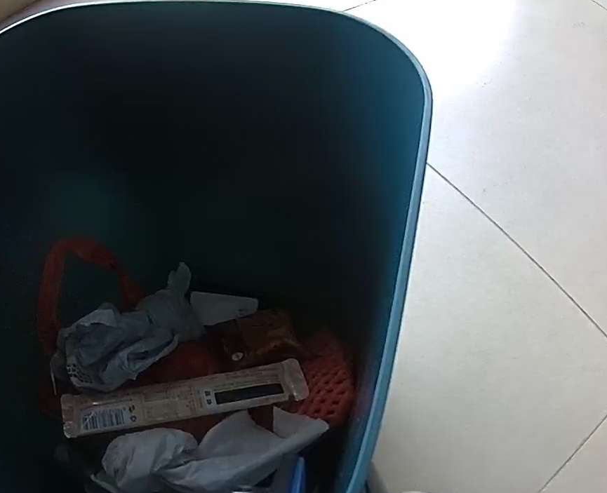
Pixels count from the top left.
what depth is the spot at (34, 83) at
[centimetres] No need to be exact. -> That's 23 centimeters.
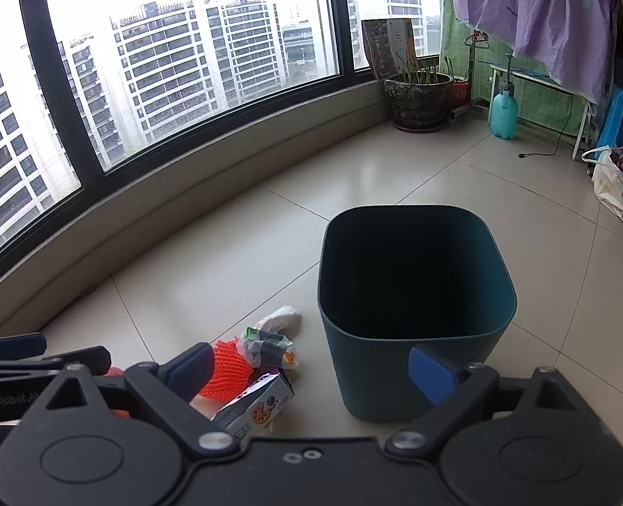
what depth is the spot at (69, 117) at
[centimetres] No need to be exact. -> That's 74 centimeters.
